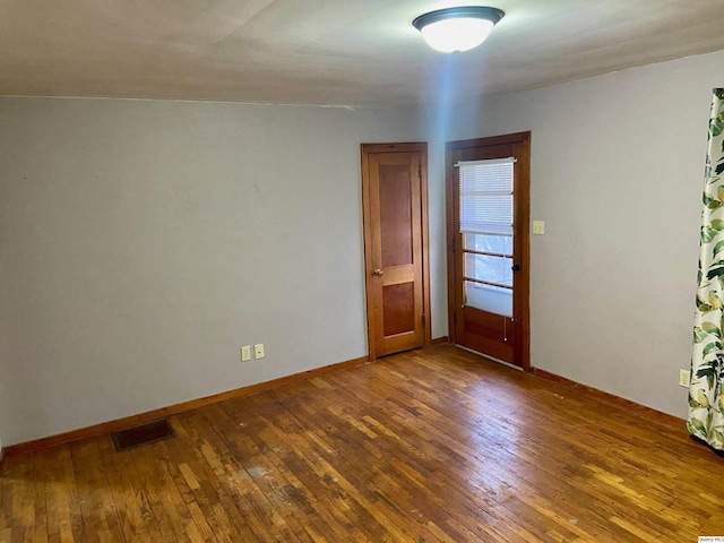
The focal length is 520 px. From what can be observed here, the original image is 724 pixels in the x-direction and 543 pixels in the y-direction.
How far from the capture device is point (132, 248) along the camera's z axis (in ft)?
12.1

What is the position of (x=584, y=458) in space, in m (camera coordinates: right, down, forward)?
(1.32, 1.11, 3.10)

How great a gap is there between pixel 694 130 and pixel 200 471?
143 inches

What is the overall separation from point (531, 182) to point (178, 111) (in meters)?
2.78

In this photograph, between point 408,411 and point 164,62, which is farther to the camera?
point 408,411

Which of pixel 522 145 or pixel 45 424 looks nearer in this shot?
pixel 45 424

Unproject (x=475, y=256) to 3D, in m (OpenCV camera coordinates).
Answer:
(1.07, -0.14, 4.89)

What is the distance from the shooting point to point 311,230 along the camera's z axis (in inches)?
175

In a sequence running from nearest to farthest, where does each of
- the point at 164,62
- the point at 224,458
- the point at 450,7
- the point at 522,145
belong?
the point at 450,7 < the point at 164,62 < the point at 224,458 < the point at 522,145

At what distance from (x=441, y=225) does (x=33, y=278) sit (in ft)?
11.3

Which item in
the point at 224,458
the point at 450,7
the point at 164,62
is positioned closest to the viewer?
the point at 450,7

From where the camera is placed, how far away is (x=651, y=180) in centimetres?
339

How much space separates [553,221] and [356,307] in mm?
1849

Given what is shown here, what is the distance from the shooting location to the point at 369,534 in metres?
2.52

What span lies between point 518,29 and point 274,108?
2.36 metres

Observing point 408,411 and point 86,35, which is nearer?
point 86,35

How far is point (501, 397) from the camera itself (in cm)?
401

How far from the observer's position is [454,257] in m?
5.12

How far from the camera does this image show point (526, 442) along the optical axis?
3.31 metres

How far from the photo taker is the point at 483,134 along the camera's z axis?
460 centimetres

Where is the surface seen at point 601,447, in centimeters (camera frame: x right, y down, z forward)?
(148, 109, 321)

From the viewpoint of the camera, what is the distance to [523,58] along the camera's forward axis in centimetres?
285

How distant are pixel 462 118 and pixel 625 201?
70.1 inches
